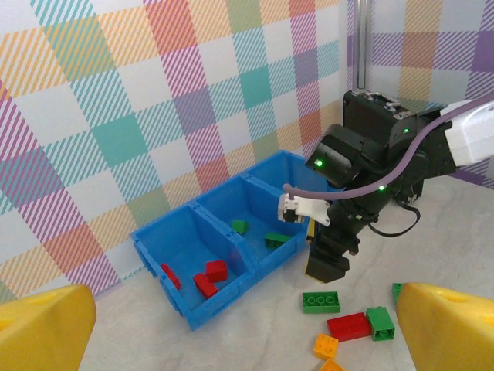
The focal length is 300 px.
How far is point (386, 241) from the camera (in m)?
0.654
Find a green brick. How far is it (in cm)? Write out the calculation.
Position in the image: (316, 301)
Edges: (302, 303), (338, 302)
Apparent span = √((338 − 302)² + (303 − 302)²) = 36 px
Actual span ≈ 6.3 cm
Distance from the camera = focal length × actual span ÷ apparent span = 300 × 6.3 ÷ 36 = 52.5 cm
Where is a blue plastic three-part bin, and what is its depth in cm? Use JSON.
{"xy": [193, 235], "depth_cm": 73.3}
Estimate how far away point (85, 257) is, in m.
0.653
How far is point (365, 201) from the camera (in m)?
0.403
